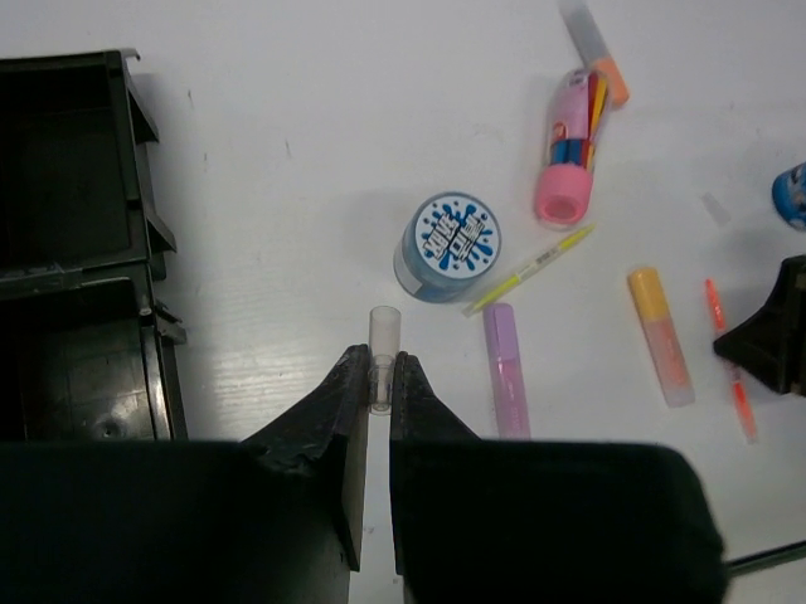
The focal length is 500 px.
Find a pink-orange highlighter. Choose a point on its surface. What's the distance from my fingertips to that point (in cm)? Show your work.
Where the fingertips would meet: pixel (382, 361), depth ≈ 14.9 cm
Pink-orange highlighter: pixel (645, 279), depth ≈ 41.1 cm
Ahead = object depth - fingertip depth = 41.1 - 14.9 = 26.2 cm
Right of the fingertips ≈ 20.9 cm
Down from the fingertips ≈ -3.9 cm
Distance = √(ahead² + right² + down²) = √(26.2² + 20.9² + (-3.9)²) = 33.7 cm
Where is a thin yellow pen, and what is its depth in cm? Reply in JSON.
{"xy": [547, 257], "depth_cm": 40.8}
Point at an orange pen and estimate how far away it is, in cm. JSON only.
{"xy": [739, 397], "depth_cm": 42.3}
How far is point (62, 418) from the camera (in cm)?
32.8
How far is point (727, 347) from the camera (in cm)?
40.8
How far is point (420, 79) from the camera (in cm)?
43.1
